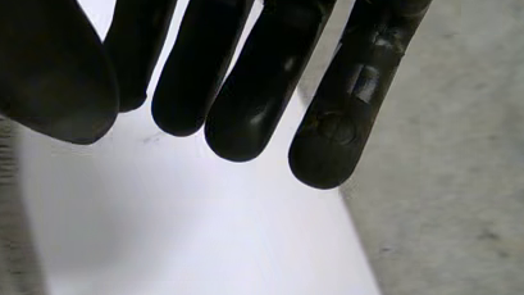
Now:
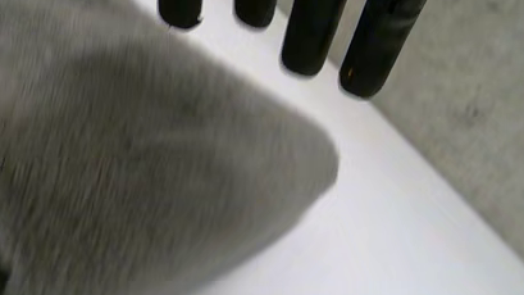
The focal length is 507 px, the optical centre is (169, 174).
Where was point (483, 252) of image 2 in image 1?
[312, 203]
